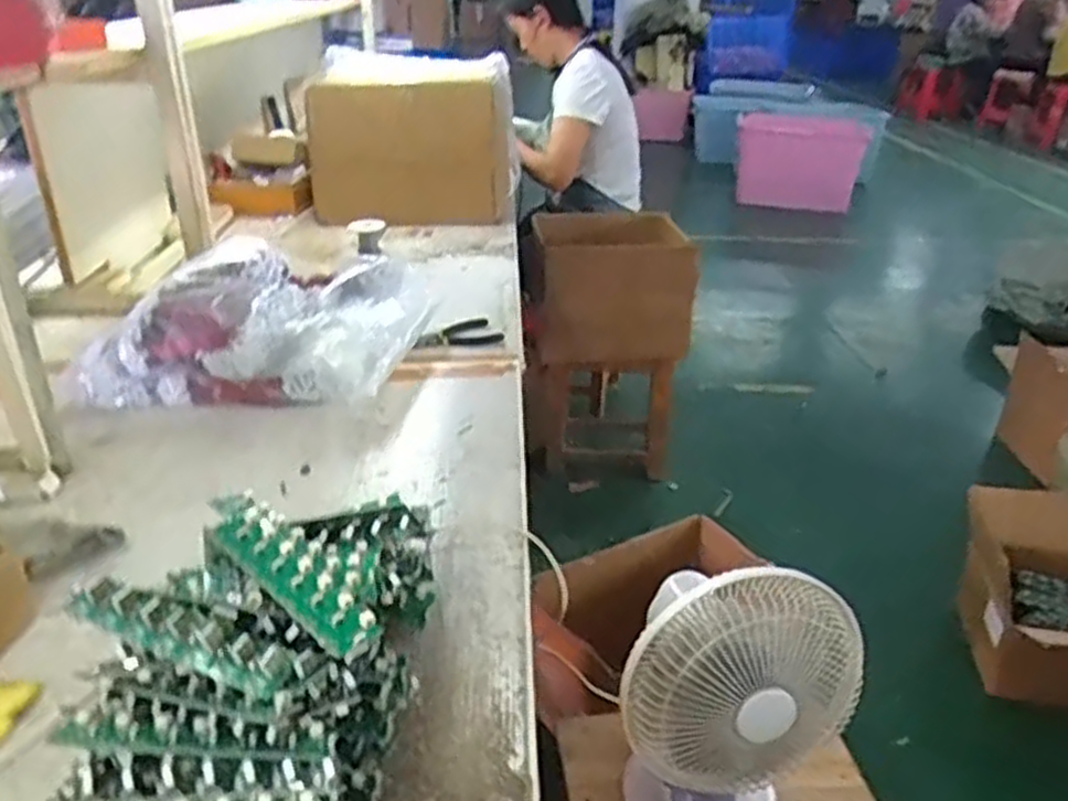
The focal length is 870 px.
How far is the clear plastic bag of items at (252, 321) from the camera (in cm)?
105.3
